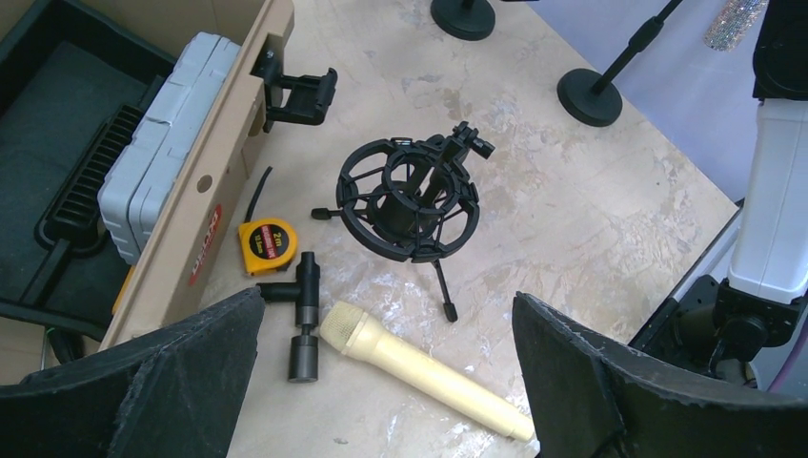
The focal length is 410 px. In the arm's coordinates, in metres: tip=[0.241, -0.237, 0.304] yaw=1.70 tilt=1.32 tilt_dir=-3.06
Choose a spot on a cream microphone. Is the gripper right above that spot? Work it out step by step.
Cream microphone: pixel (354, 333)
Going straight down, the gripper lands at: (340, 390)
Offset right in the picture: about 0.007 m
Offset up in the picture: about 0.045 m
Picture right, in the arm's axes = (cos(yaw), sin(yaw)) = (cos(1.70), sin(1.70)) = (-0.129, 0.992)
Picture up, in the arm's axes = (-sin(yaw), cos(yaw)) = (-0.992, -0.129)
Move = offset right * picture right + offset up * picture up = 0.007 * (-0.129, 0.992) + 0.045 * (-0.992, -0.129) = (-0.046, 0.001) m
New position = tip + move = (0.241, -0.237) + (-0.046, 0.001) = (0.195, -0.236) m
Length of the move = sqrt((-0.046)^2 + 0.001^2) = 0.046 m
Lined up (within 0.02 m)? 0.046 >= 0.02, so no
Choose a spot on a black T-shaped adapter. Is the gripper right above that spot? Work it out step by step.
Black T-shaped adapter: pixel (298, 291)
Going straight down, the gripper lands at: (340, 390)
Offset right in the picture: about -0.050 m
Offset up in the picture: about 0.090 m
Picture right, in the arm's axes = (cos(yaw), sin(yaw)) = (cos(1.70), sin(1.70)) = (-0.129, 0.992)
Picture up, in the arm's axes = (-sin(yaw), cos(yaw)) = (-0.992, -0.129)
Move = offset right * picture right + offset up * picture up = -0.050 * (-0.129, 0.992) + 0.090 * (-0.992, -0.129) = (-0.083, -0.061) m
New position = tip + move = (0.241, -0.237) + (-0.083, -0.061) = (0.158, -0.298) m
Length of the move = sqrt((-0.083)^2 + (-0.061)^2) = 0.103 m
Lined up (within 0.02 m)? 0.103 >= 0.02, so no
